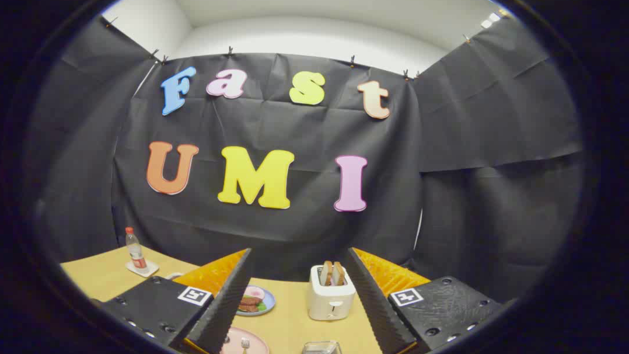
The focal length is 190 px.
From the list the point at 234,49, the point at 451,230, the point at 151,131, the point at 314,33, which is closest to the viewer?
the point at 451,230

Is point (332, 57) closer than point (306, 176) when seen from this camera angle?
No

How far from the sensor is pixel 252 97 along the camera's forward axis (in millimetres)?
873

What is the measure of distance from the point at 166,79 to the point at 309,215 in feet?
4.479

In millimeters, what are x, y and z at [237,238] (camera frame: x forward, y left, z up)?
(785, 357, -332)

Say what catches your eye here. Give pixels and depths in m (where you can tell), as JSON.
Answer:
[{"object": "small blue plate", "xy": [269, 304], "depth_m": 0.479}, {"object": "clear plastic bottle", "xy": [135, 250]}, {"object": "white toaster", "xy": [330, 299], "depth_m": 0.387}, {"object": "tan table", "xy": [98, 277]}]

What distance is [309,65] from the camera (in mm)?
934

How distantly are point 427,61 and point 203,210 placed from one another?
2035 mm

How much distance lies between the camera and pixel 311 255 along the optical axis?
838 mm

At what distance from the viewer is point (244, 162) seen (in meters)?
0.843

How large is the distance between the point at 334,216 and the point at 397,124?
2.247ft

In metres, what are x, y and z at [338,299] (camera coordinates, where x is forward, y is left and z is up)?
(0.389, -0.065, -0.370)

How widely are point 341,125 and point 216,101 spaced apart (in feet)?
2.283

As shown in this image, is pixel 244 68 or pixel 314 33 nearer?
pixel 244 68

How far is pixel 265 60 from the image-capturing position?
89.1cm

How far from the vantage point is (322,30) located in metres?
0.996

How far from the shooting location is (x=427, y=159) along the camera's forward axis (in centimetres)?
91.7

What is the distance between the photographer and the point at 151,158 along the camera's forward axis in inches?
29.17
